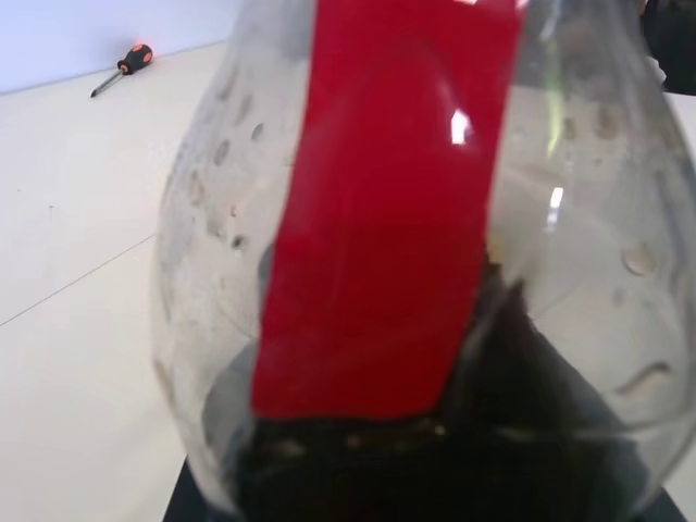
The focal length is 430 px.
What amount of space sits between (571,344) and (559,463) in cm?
11.8

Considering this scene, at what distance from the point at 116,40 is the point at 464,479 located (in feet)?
2.424

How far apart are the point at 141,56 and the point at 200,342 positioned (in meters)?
0.577

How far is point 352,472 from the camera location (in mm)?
62

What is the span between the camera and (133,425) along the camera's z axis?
0.208 m

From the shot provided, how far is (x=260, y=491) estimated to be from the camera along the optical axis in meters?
0.061

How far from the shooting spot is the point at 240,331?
169mm

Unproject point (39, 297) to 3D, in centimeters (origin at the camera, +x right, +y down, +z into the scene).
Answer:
(-19.5, 2.1, 27.1)

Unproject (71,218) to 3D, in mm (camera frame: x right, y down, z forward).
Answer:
(-219, -37, 339)

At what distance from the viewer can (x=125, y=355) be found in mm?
239

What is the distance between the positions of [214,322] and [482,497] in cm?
14.7

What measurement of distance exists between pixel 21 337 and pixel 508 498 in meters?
0.282

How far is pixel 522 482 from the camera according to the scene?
0.195 feet

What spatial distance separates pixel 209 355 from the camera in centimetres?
17.8

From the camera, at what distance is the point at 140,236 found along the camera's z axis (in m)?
0.323

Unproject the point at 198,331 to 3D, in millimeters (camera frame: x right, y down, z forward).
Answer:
(-66, 30, 191)

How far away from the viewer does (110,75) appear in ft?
2.004

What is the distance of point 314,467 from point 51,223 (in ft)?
1.171
